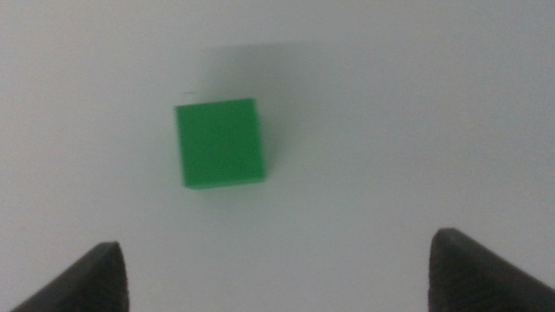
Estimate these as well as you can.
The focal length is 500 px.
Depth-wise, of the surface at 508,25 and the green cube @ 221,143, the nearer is the green cube @ 221,143.
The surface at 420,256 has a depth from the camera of thirty-three centimetres.
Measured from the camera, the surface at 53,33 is thirty-five centimetres away.
